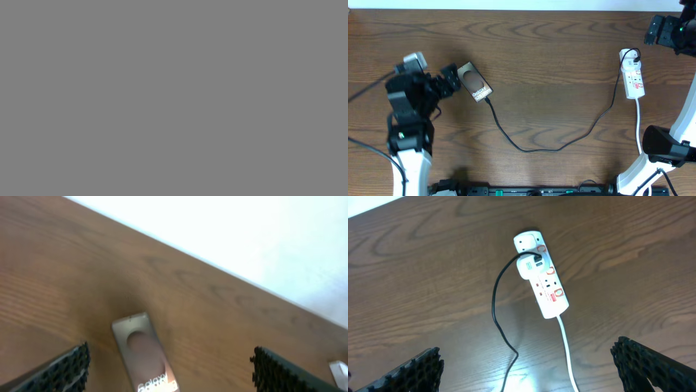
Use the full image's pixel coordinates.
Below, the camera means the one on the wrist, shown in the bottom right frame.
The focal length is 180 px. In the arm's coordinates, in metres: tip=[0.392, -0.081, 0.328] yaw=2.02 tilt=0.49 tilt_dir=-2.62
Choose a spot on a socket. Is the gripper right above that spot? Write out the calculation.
Socket: at (542, 282)
Going straight down, the gripper lands at: (526, 315)
Offset right in the image ≈ 0.036 m
Offset up in the image ≈ 0.078 m
Image right, in the arm's axes = (cos(yaw), sin(yaw)) = (cos(2.02), sin(2.02)) = (-0.434, 0.901)
Image up, in the arm's axes = (-sin(yaw), cos(yaw)) = (-0.901, -0.434)
Move = offset right × image right + offset up × image up = 0.036 × (-0.434, 0.901) + 0.078 × (-0.901, -0.434) = (-0.086, -0.001) m
Target = tip + move = (0.392, -0.081) + (-0.086, -0.001) = (0.306, -0.082) m
Distance to move = √((-0.086)² + (-0.001)²) = 0.086 m
Lined up (within 0.02 m)? 0.086 ≥ 0.02, so no
